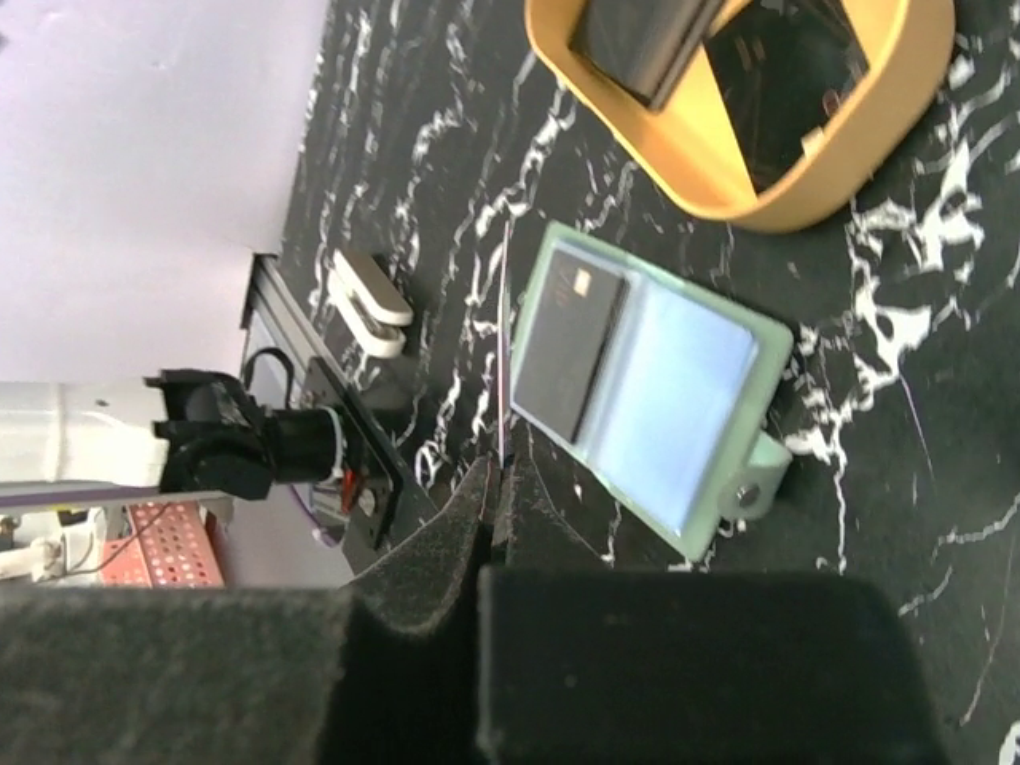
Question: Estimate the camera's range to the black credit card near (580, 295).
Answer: 33.3 cm

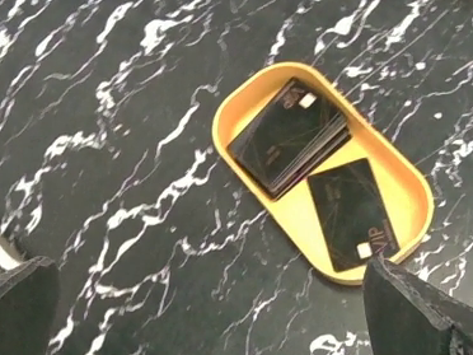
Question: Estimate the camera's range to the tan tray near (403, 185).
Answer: 43.2 cm

